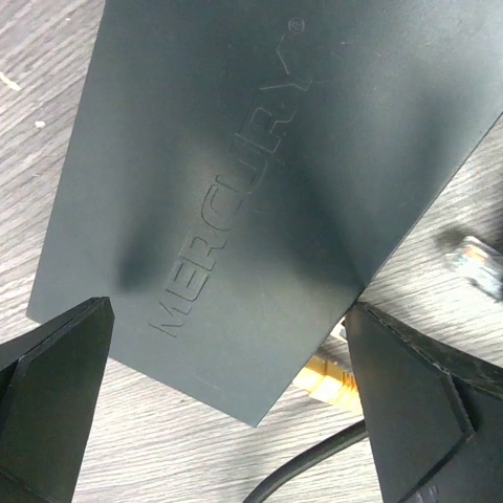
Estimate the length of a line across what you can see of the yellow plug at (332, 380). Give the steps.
Actual size ≈ 1.6 cm
Edge pixels: (325, 401), (339, 365)
Apparent size = √((339 - 325)² + (401 - 365)²) = 39 px
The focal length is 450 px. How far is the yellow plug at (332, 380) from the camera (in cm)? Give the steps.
Distance from the camera = focal length · actual size / apparent size = 450 · 1.6 / 39 = 18.5 cm
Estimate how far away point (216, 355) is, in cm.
16.4
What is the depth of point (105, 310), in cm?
14.2
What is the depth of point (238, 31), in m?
0.110
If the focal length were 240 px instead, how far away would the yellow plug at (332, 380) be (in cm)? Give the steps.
Distance from the camera = focal length · actual size / apparent size = 240 · 1.6 / 39 = 9.8 cm
